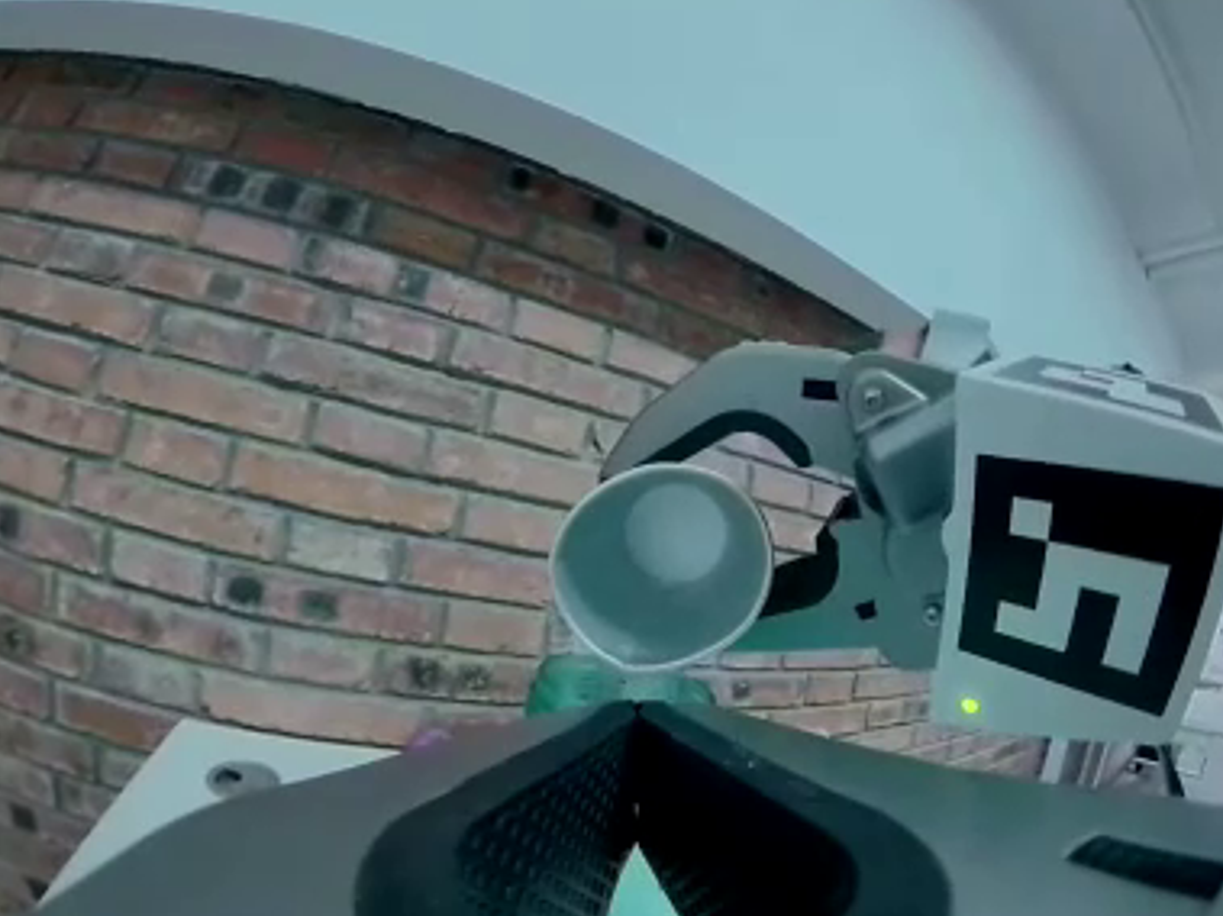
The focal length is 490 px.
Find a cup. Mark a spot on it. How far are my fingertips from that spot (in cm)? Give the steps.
Where the fingertips would meet: pixel (668, 696), depth ≈ 11.0 cm
Cup: pixel (656, 566), depth ≈ 18.7 cm
Ahead = object depth − fingertip depth = 18.7 − 11.0 = 7.7 cm
Right of the fingertips ≈ 0.1 cm
Down from the fingertips ≈ -1.7 cm
Distance = √(ahead² + right² + down²) = √(7.7² + 0.1² + (-1.7)²) = 7.9 cm
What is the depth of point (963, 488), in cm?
9.8
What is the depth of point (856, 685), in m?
0.768
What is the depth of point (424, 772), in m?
0.068
